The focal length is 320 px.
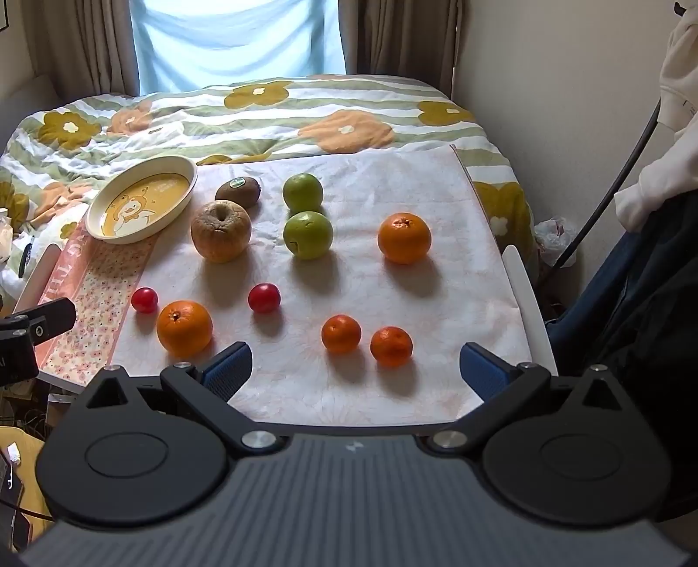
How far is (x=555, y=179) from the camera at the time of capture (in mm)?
824

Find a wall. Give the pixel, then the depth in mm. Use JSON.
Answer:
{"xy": [545, 65], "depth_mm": 725}

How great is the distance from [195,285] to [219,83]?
155.0 centimetres

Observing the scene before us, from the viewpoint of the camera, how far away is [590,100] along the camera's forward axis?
595mm

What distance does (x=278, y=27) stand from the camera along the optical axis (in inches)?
49.74

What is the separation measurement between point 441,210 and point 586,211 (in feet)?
1.94

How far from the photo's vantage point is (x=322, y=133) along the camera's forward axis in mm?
914

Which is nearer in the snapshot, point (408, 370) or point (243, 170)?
point (408, 370)

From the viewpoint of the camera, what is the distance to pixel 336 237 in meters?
0.40

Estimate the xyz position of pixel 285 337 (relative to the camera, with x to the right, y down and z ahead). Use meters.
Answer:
(-0.065, 0.068, 0.309)

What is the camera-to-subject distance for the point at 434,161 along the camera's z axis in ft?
1.66

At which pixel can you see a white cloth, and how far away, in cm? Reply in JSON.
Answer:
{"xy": [393, 192], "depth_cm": 45.3}

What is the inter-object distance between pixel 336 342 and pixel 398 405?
0.259 ft

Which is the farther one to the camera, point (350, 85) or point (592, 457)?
point (350, 85)

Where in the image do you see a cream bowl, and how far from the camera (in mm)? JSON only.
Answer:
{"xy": [141, 198], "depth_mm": 436}

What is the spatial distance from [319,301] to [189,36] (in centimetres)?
167.9

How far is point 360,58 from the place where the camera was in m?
1.36

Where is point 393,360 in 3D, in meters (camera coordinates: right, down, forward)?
(0.036, 0.082, 0.278)

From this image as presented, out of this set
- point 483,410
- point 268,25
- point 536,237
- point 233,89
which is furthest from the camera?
point 268,25

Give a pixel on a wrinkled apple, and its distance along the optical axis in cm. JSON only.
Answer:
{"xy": [221, 235], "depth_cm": 32.6}

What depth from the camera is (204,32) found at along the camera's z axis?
1191 millimetres
